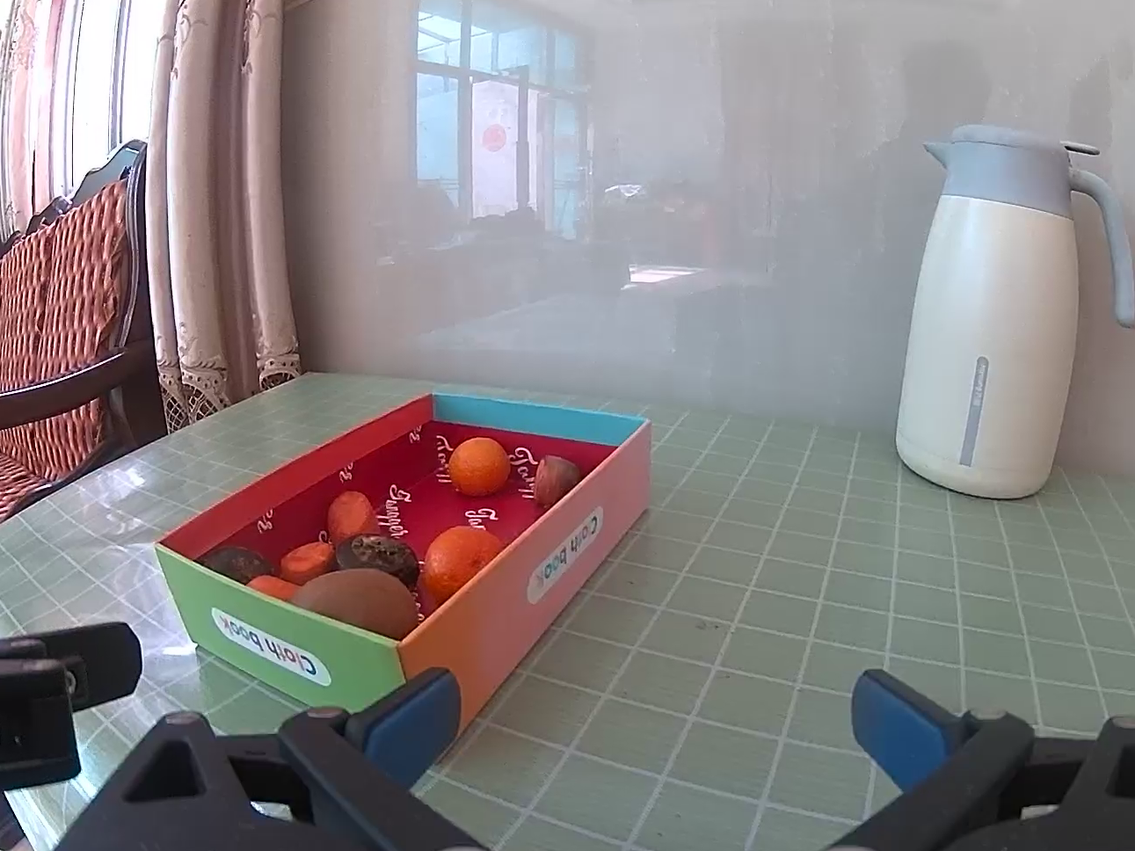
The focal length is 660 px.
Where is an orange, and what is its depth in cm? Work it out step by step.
Position in the image: (480, 467)
Endpoints: (450, 476), (508, 457)
Apparent span = √((508 − 450)² + (476 − 457)²) = 61 px
Actual span ≈ 3.9 cm
Depth = focal length × actual span ÷ apparent span = 660 × 3.9 ÷ 61 = 42.2 cm
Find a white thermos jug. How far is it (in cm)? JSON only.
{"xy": [993, 328], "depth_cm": 38.4}
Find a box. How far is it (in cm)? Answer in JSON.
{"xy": [319, 661], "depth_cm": 21.5}
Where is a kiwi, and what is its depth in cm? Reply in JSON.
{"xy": [367, 549], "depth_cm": 29.9}
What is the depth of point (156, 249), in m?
0.588
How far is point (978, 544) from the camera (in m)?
0.378
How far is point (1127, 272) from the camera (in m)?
0.343
